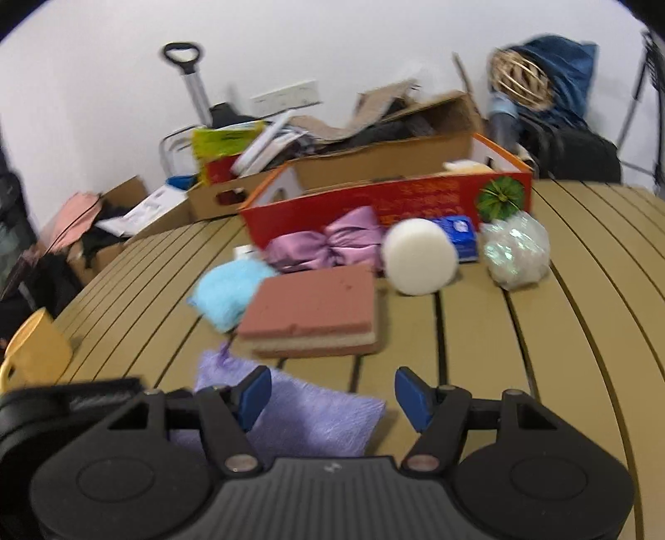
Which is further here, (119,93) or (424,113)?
(119,93)

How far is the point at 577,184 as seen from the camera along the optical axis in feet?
1.215

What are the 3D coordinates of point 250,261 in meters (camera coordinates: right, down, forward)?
(-0.085, -0.040, 0.307)

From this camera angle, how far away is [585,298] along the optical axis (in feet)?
0.651

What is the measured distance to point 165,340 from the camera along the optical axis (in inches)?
11.54

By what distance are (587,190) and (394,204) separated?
0.360 meters

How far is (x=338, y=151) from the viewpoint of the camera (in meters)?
0.486

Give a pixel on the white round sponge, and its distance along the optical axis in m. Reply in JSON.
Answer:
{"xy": [420, 256], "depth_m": 0.240}

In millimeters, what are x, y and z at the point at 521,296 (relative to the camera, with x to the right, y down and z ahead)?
(155, -3, 223)

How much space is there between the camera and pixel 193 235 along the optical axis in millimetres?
544

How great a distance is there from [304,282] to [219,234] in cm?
32.5

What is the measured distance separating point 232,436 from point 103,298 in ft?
1.791

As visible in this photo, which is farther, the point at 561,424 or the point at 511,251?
the point at 511,251

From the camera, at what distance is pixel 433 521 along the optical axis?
1.54 inches

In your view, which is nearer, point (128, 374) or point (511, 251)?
point (511, 251)

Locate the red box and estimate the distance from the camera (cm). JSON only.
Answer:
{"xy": [374, 195], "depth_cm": 29.6}

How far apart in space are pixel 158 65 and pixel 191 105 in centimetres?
28.0

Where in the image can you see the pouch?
(308, 411)

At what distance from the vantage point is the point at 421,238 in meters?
0.235

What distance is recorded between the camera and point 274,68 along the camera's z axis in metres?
0.851
